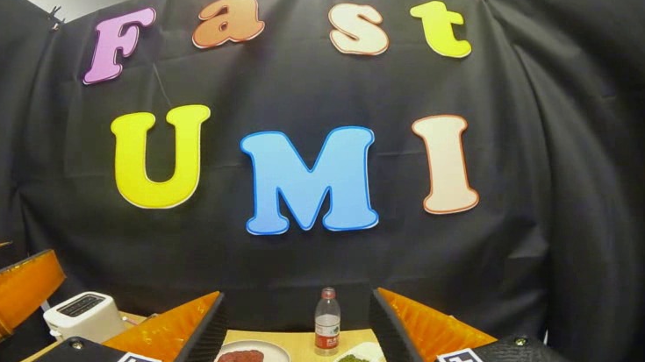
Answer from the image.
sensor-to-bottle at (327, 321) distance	23 inches.
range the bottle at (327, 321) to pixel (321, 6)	41 inches.
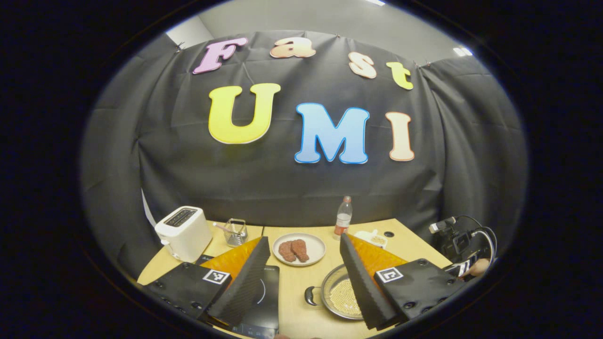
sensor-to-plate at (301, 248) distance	20 inches.
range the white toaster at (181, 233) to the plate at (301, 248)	17 inches.
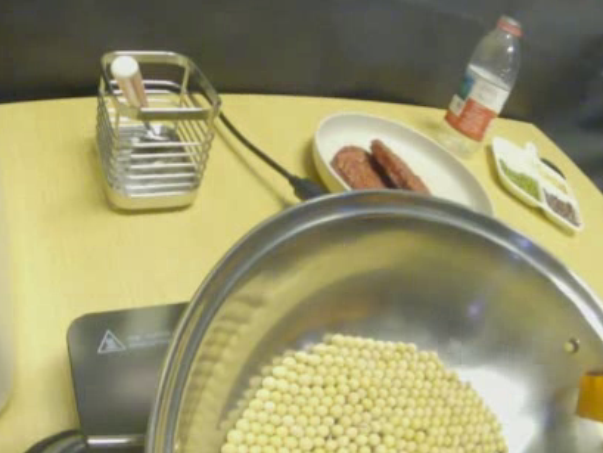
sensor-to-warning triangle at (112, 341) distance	8 inches.
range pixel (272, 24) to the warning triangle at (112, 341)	17 inches.
